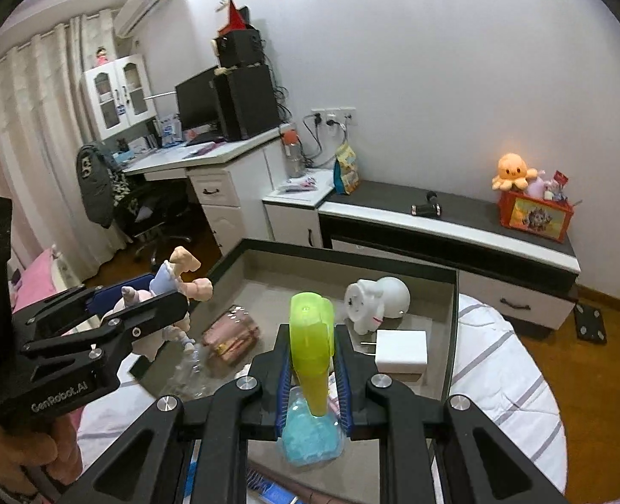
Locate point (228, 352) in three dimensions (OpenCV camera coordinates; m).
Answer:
(-0.082, 0.099, 0.240)

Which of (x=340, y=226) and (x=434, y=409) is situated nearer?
(x=434, y=409)

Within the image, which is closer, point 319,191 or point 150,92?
point 319,191

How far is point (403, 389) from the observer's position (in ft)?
0.232

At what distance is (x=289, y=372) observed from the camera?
3.62 inches

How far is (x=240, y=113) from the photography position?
1076 millimetres

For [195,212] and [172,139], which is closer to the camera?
[172,139]

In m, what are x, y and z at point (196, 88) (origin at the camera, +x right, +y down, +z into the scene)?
(-0.695, -1.020, 1.285)

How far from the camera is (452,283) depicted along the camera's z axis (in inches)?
9.72

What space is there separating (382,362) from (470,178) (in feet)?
3.750

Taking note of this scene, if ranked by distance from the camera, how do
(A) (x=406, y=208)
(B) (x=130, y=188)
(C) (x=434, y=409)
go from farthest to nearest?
(B) (x=130, y=188)
(A) (x=406, y=208)
(C) (x=434, y=409)

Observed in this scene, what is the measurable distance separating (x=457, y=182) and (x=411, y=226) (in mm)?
409

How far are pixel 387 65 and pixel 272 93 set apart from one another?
23.34 inches

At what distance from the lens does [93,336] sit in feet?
0.281

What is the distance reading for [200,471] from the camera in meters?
0.040

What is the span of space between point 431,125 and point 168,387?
1249 millimetres

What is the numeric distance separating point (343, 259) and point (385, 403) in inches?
9.23

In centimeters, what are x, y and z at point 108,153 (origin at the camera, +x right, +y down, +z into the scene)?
(-139.3, -70.8, 133.2)

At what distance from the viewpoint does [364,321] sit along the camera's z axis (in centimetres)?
24.2

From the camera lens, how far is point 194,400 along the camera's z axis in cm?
7.0

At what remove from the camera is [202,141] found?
4.645 ft

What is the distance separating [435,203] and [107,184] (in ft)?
6.069

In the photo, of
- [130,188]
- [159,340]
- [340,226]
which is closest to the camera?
[159,340]
